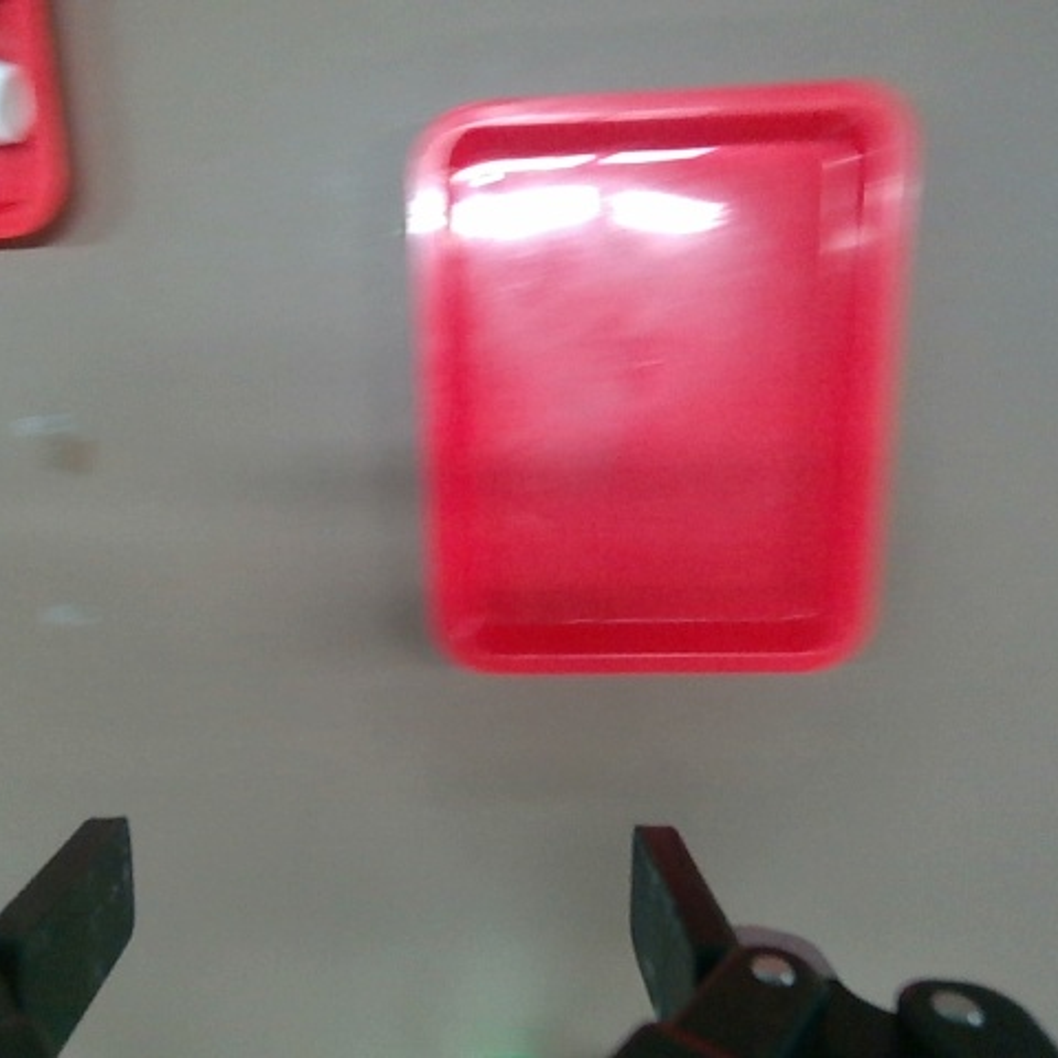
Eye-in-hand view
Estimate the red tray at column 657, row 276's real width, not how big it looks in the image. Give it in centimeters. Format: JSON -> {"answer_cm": 27}
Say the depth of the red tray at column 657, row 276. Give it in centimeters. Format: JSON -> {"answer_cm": 50}
